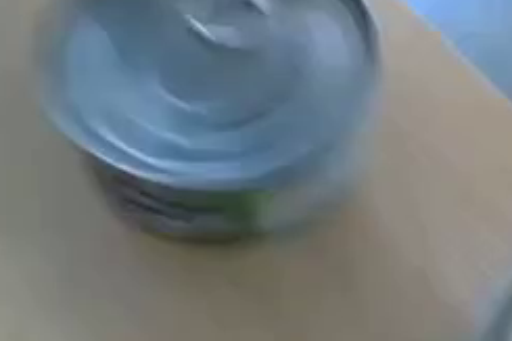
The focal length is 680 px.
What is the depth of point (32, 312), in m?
0.174
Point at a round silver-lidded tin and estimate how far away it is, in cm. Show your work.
Pixel: (207, 40)
Edges: (42, 82), (375, 82)
Size in pixels = 375 − 42 = 333 px
Real size ≈ 8.2 cm
Distance = focal length × real size ÷ size in pixels = 680 × 8.2 ÷ 333 = 16.7 cm
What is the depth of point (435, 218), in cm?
19.5
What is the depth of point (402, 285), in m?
0.185
